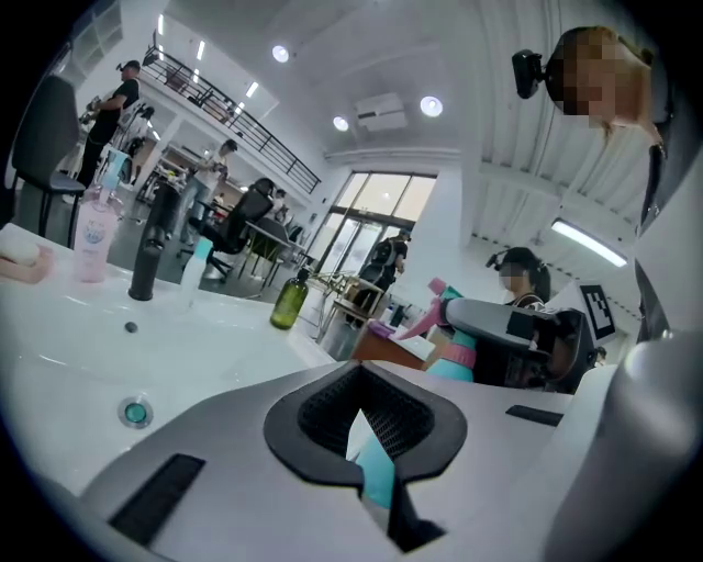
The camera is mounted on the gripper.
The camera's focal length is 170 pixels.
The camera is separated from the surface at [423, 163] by 390.9cm.
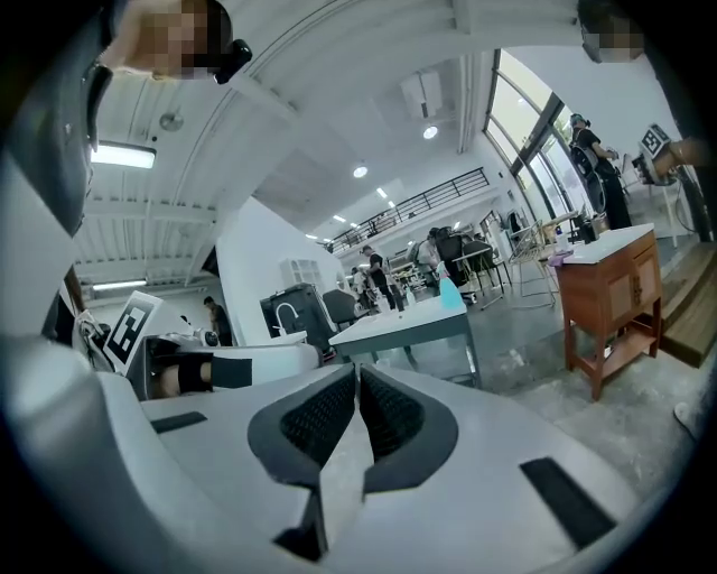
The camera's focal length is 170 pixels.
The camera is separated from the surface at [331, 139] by 429.5cm.
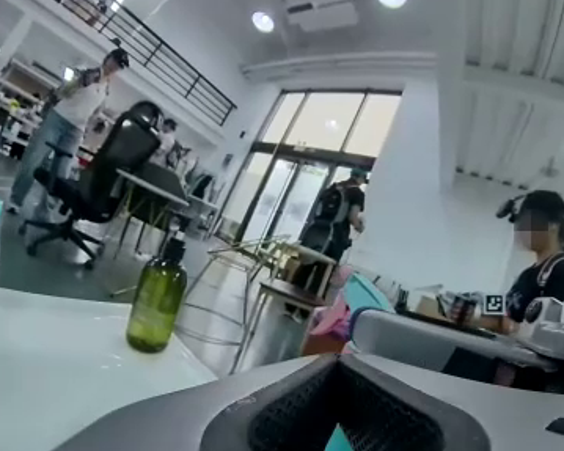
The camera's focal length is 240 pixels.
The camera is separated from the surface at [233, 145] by 610.4cm.
